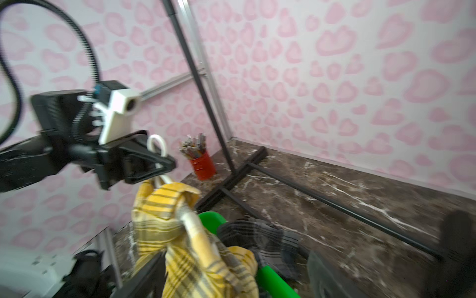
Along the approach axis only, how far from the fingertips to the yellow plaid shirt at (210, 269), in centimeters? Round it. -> 4
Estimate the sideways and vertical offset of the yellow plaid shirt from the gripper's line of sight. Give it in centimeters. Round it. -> 3 left, 10 down
